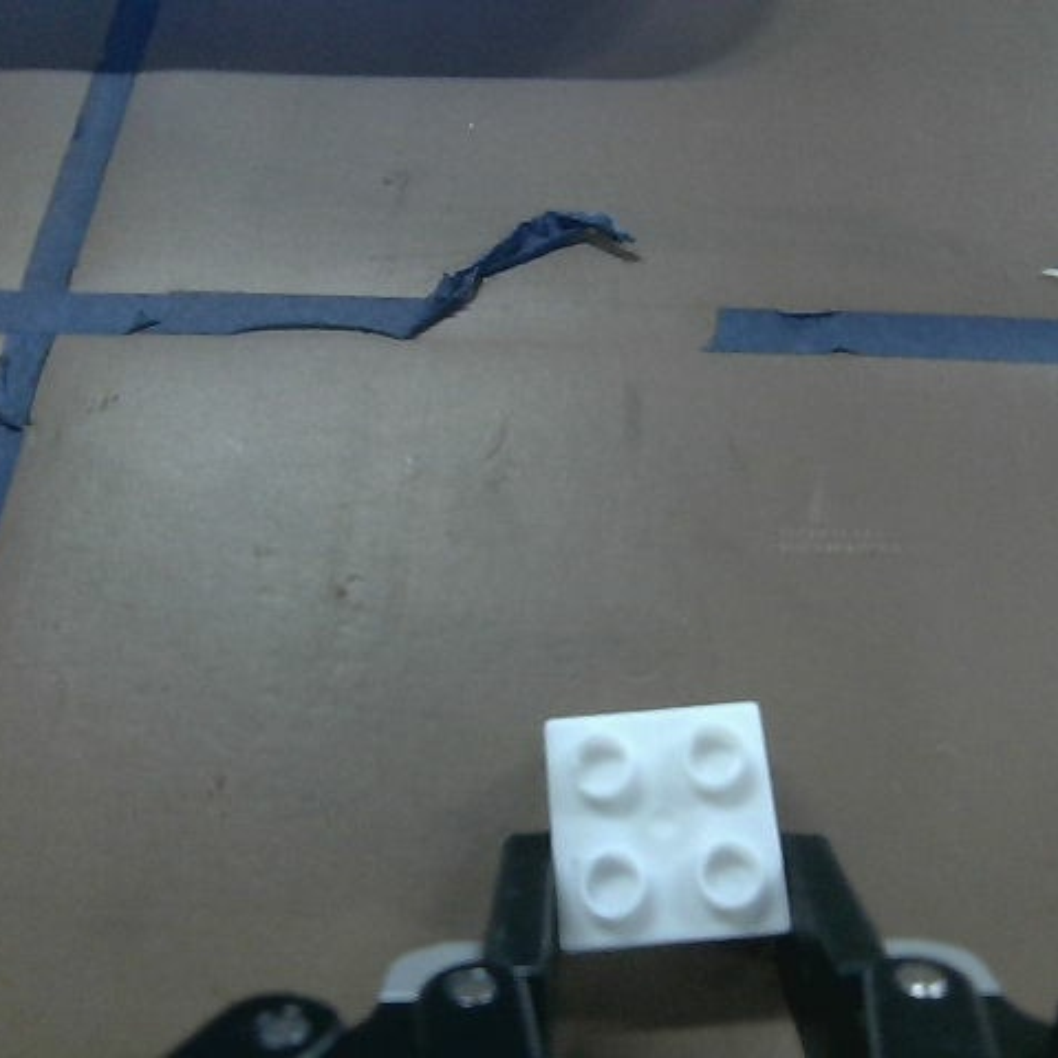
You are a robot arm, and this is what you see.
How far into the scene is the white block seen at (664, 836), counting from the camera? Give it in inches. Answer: Approximately 5.7 inches.
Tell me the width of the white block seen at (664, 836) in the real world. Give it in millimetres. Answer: Approximately 32 millimetres.
